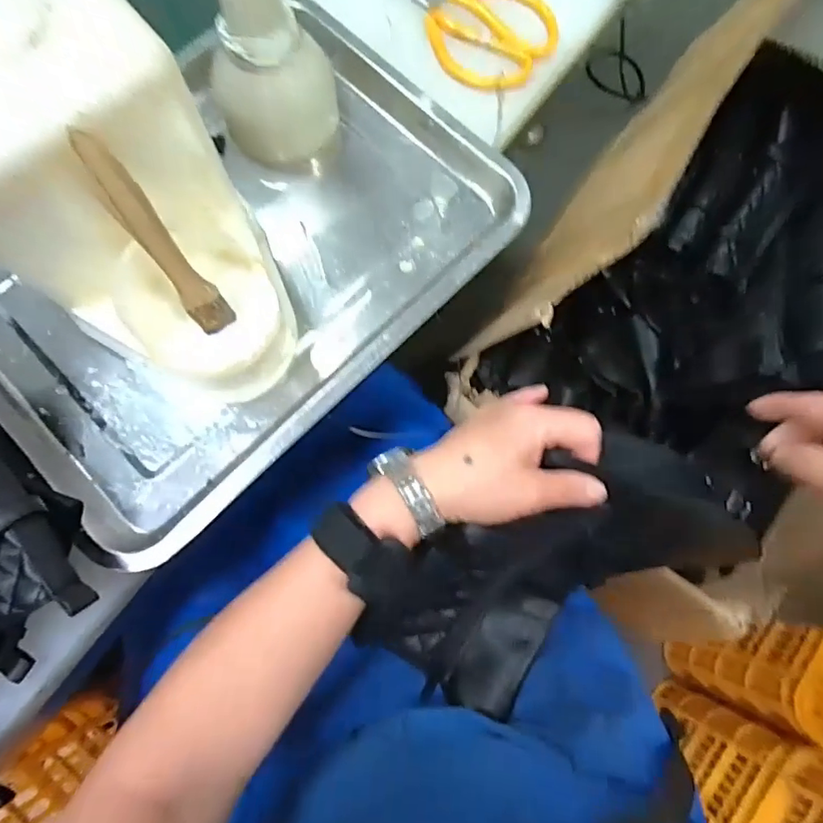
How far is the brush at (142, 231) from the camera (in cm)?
28.0
